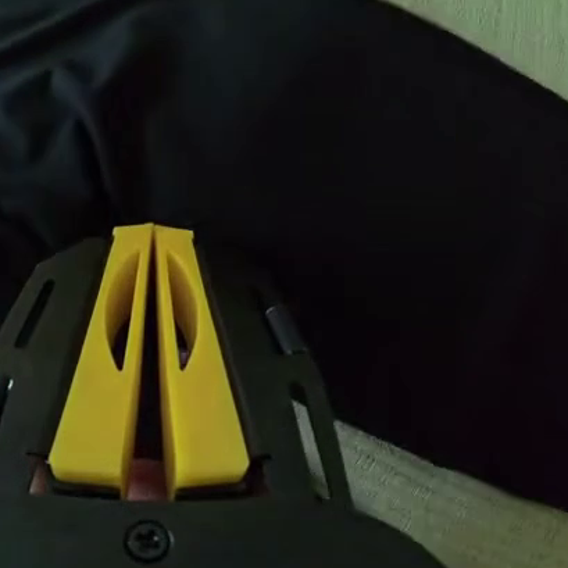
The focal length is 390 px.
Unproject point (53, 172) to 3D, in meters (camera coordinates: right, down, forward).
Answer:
(-0.115, -0.056, 0.167)

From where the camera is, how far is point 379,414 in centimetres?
15.5

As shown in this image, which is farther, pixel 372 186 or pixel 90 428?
pixel 372 186

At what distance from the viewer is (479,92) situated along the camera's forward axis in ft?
0.58

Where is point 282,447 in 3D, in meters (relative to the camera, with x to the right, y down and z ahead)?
(0.001, 0.030, 0.069)

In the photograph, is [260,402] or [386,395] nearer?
[260,402]

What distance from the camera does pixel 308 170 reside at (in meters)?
0.17

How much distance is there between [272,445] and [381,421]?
0.10 m

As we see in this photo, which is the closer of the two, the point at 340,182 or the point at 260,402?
the point at 260,402

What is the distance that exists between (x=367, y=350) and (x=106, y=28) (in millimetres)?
231

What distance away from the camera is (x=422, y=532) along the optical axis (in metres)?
0.14

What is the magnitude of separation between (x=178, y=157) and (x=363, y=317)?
0.357ft

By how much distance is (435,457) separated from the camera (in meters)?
0.15

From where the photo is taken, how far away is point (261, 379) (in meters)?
0.08

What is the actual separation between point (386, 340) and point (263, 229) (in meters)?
0.07

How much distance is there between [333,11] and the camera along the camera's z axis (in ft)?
0.61

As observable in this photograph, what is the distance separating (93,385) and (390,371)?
12.1 cm

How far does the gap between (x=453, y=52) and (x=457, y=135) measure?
0.174 feet

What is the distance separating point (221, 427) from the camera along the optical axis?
7.0 cm

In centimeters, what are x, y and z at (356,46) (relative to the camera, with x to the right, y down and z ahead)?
(4.5, -11.8, 18.0)

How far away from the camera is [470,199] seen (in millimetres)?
166
